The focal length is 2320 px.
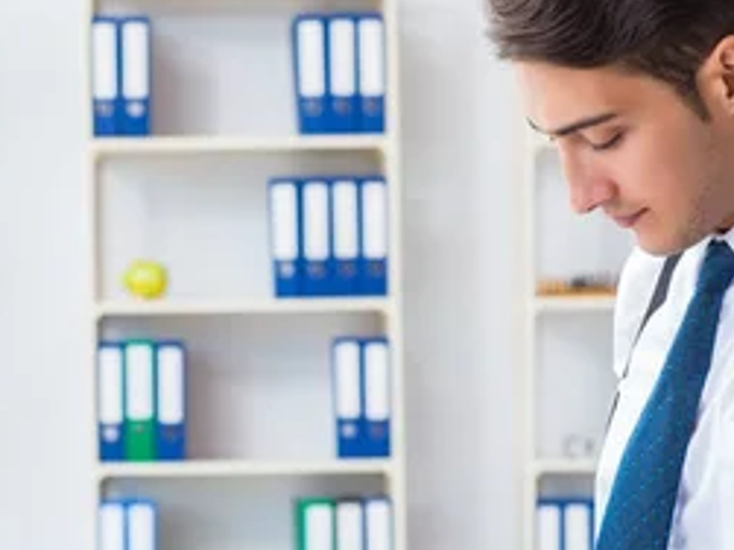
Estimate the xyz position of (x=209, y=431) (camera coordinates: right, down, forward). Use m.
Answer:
(-0.38, 0.38, 5.57)

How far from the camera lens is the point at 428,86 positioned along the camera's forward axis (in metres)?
5.71

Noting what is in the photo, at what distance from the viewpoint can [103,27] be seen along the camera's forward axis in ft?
17.5

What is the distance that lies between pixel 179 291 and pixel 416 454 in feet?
2.31

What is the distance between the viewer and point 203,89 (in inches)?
223

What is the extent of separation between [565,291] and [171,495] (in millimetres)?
1066

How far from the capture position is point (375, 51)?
5387 millimetres

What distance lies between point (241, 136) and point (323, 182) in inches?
13.9

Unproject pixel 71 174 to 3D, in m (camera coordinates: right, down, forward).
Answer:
(-0.71, -0.24, 5.57)

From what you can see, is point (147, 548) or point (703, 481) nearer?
point (703, 481)

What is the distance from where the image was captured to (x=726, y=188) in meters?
1.75

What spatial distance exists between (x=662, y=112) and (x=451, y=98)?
4.02 meters

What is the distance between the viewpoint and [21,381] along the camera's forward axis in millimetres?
5545

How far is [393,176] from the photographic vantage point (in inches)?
208

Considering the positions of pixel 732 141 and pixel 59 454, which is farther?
pixel 59 454

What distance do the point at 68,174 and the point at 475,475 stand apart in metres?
1.23

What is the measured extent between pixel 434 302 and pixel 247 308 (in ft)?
1.94

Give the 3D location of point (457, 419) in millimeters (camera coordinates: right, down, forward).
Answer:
(222, 354, 5666)

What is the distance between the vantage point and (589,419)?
225 inches

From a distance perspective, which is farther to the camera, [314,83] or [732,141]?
[314,83]

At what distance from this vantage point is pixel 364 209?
5339 millimetres
